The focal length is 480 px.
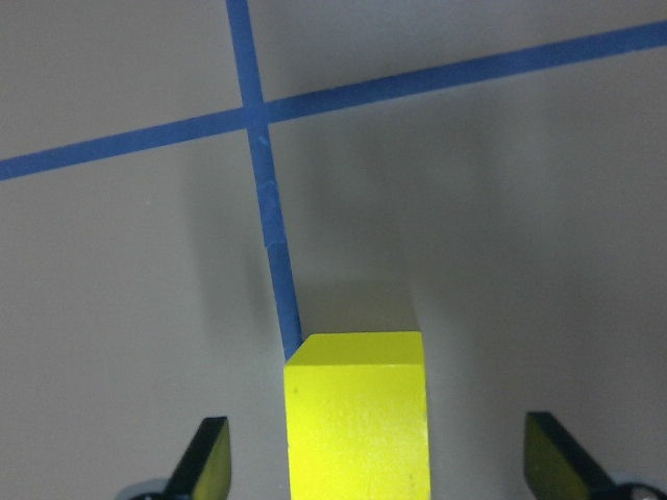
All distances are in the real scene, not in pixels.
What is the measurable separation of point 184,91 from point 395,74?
0.095m

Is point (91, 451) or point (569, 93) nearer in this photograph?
point (569, 93)

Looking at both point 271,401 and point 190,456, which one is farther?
point 271,401

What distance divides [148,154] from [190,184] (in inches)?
0.97

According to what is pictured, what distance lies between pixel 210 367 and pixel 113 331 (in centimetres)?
5.1

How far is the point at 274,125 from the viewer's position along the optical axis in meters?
0.215

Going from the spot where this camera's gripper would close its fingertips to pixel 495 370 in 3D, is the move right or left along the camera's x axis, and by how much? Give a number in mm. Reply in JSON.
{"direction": "right", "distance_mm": 56}

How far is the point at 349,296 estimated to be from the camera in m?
0.214

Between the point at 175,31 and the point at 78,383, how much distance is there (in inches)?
6.82

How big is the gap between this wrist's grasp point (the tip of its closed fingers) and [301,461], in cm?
3.0

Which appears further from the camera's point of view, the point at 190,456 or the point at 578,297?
the point at 578,297

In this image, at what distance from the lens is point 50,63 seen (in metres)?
0.228

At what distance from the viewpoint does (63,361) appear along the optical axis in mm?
236

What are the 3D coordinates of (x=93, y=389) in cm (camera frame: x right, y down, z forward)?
(-11.8, 6.7, 23.4)

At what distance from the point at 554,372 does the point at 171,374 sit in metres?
0.172

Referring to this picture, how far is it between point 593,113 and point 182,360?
0.686 feet

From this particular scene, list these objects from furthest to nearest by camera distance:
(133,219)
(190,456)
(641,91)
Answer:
(133,219) → (641,91) → (190,456)

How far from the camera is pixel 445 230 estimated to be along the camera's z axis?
0.678ft

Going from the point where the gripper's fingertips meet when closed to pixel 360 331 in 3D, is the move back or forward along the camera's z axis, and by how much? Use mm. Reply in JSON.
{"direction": "forward", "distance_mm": 54}

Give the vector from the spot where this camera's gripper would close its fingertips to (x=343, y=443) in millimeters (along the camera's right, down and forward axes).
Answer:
(-10, 8, 6)

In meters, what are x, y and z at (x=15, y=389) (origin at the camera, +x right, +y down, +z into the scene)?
(-0.160, 0.068, 0.240)

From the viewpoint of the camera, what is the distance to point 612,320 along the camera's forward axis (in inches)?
7.84

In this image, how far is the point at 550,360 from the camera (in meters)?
0.203

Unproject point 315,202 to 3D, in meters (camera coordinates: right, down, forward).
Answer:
(-0.009, -0.022, 0.214)

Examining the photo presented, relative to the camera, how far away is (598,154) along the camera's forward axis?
0.645ft

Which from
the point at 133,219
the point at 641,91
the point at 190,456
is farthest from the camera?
the point at 133,219

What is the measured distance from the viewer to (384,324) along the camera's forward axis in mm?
213
